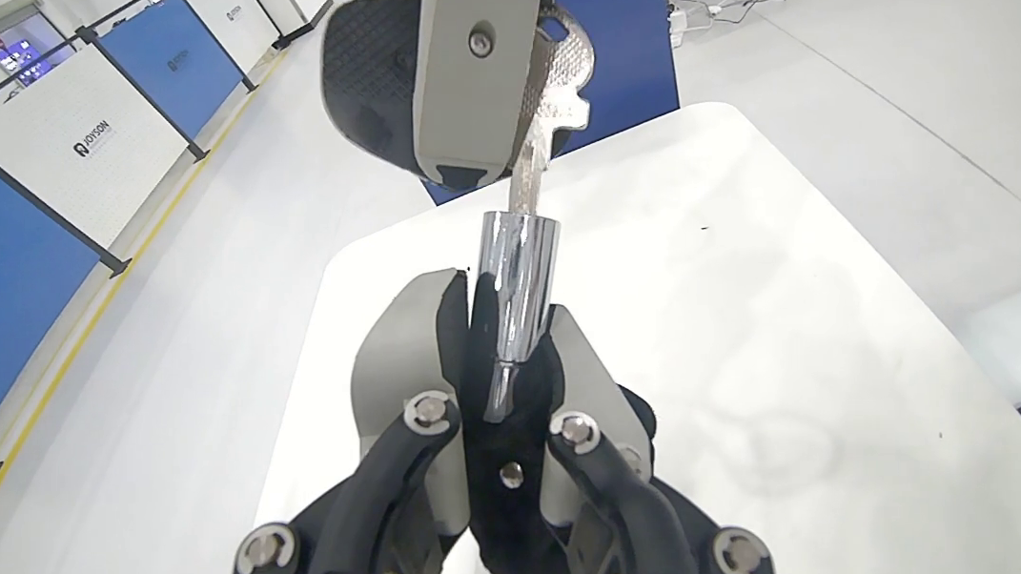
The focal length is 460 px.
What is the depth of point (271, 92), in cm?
437.8
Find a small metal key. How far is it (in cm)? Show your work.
Pixel: (560, 107)
Edges: (536, 109), (589, 119)
Size in the image = sqrt((589 - 536)^2 + (119 - 109)^2) = 54 px
Physical size ≈ 1.3 cm
Distance from the camera = focal length * physical size / size in the image = 460 * 1.3 / 54 = 11.1 cm
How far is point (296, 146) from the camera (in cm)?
299.6
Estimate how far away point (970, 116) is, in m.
1.140
